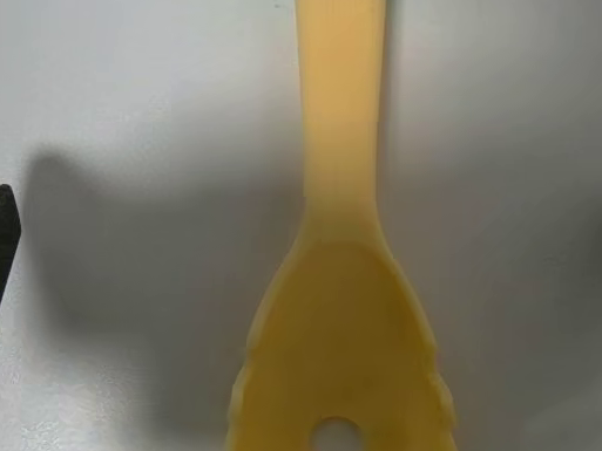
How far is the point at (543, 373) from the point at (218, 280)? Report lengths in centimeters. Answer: roughly 6.1 centimeters
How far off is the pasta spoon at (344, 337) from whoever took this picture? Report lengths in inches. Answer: It's roughly 5.0 inches from the lens.
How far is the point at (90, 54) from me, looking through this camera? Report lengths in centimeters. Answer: That's 13.4 centimeters.
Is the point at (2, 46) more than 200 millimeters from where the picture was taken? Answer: nope
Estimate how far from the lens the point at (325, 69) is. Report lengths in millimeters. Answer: The point at (325, 69) sits about 129 millimeters away.
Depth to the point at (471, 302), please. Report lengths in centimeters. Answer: The point at (471, 302) sits about 14.0 centimeters away.
